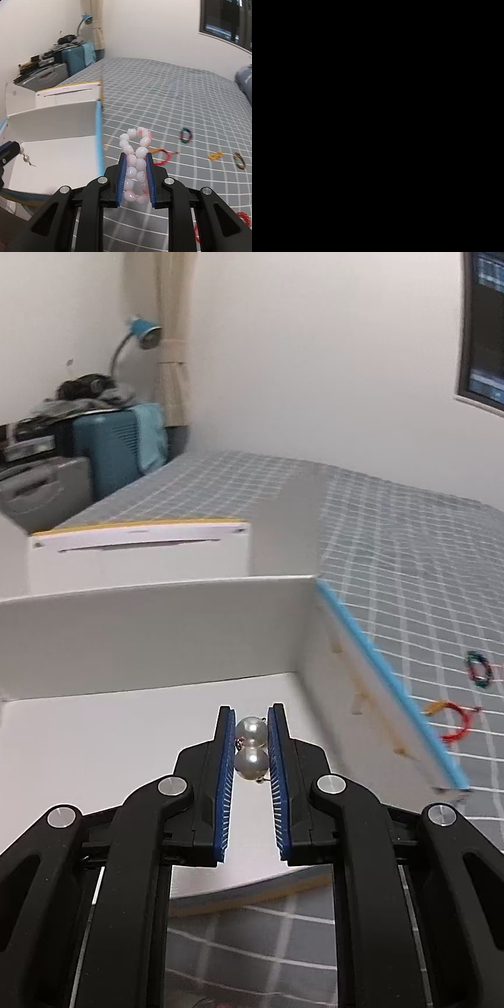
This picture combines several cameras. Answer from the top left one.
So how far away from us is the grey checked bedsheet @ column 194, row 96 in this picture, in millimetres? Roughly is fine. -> approximately 649mm
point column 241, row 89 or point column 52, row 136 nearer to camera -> point column 52, row 136
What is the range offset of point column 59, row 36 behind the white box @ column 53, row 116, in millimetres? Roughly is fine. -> approximately 565mm
